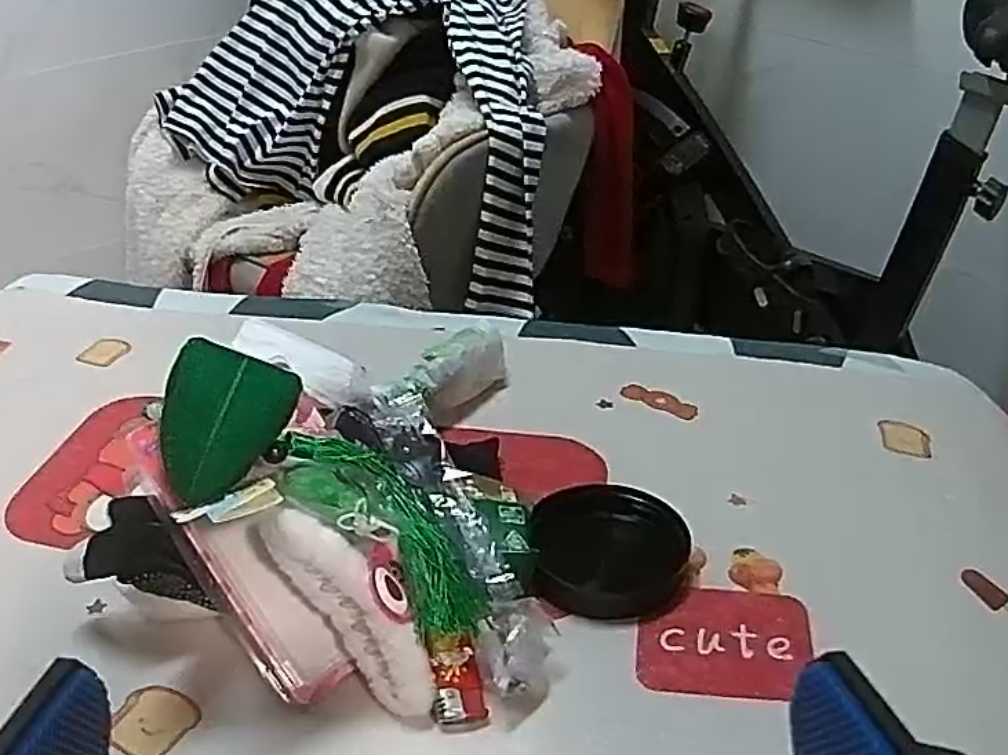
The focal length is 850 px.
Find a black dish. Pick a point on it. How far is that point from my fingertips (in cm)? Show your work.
Where the fingertips would meet: pixel (461, 667), depth ≈ 12.9 cm
Black dish: pixel (608, 546), depth ≈ 45.0 cm
Forward = object depth - fingertip depth = 45.0 - 12.9 = 32.1 cm
Right of the fingertips ≈ 8.2 cm
Down from the fingertips ≈ 2.4 cm
Straight-line distance = √(forward² + right² + down²) = √(32.1² + 8.2² + 2.4²) = 33.2 cm
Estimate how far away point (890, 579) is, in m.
0.441
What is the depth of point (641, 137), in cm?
122.0
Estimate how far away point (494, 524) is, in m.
0.441
